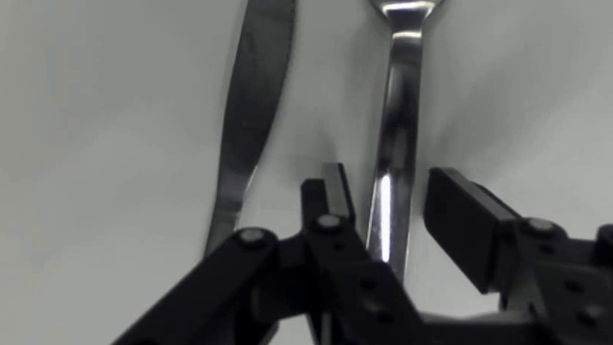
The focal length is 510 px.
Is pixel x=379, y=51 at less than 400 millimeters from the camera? Yes.
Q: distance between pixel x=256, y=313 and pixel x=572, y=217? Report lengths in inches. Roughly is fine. 4 inches.
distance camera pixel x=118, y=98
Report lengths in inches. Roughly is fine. 7 inches.
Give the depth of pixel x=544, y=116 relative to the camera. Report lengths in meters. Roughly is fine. 0.16 meters.
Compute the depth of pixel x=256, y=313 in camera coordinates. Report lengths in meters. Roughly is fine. 0.11 meters.
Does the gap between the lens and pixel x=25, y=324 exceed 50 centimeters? No.
